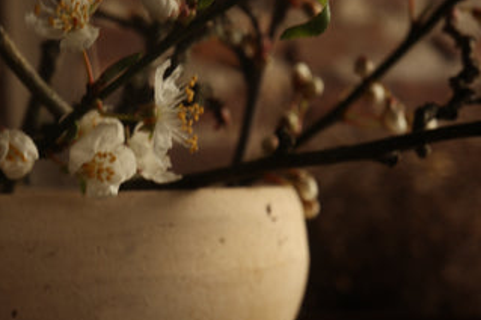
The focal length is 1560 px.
Input: Give me a length estimate for the cluster of blossoms at (115, 141).
Output: 2.3 in
